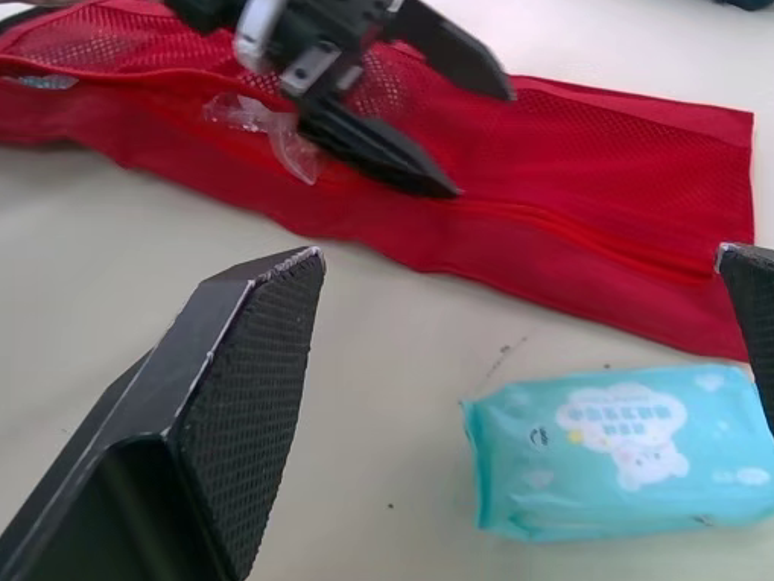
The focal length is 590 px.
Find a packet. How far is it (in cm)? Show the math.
Location: (631, 455)
Endpoints: (625, 369), (640, 534)
Size in pixels = sqrt((640 - 625)**2 + (534 - 369)**2) = 166 px
Actual size ~ 4.9 cm
Depth = focal length * actual size / size in pixels = 590 * 4.9 / 166 = 17.4 cm
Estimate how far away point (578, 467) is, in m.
0.169
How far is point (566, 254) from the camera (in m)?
0.248
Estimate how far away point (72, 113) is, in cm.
29.9
